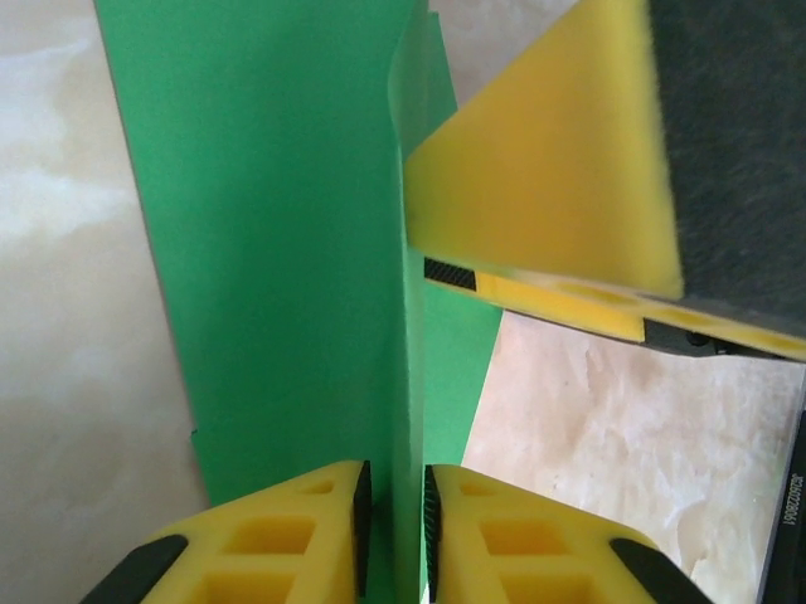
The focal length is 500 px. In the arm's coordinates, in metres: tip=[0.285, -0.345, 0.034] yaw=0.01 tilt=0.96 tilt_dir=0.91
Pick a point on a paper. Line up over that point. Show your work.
Paper: at (278, 252)
Going straight down, the gripper lands at: (387, 485)
Offset right in the image ≈ -0.021 m
Offset up in the image ≈ 0.045 m
Image right, in the arm's axes = (cos(yaw), sin(yaw)) = (cos(0.01), sin(0.01)) = (1.000, 0.010)
Image up, in the arm's axes = (-sin(yaw), cos(yaw)) = (-0.010, 1.000)
Move = offset right · image right + offset up · image up = -0.021 · (1.000, 0.010) + 0.045 · (-0.010, 1.000) = (-0.021, 0.045) m
Goal = tip + move = (0.285, -0.345) + (-0.021, 0.045) = (0.264, -0.300) m
Distance to move = √((-0.021)² + 0.045²) = 0.050 m
Already lined up (within 0.02 m)? 0.050 ≥ 0.02, so no
